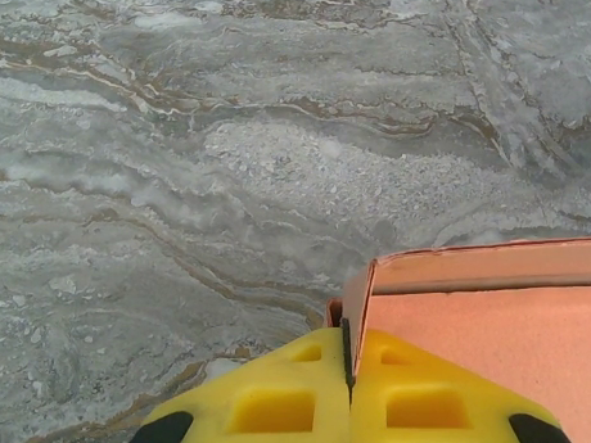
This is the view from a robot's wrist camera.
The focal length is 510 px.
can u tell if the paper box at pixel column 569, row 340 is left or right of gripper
The paper box at pixel column 569, row 340? right.
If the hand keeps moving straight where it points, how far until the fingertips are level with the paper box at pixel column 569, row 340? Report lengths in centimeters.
Roughly 0.9 centimeters.
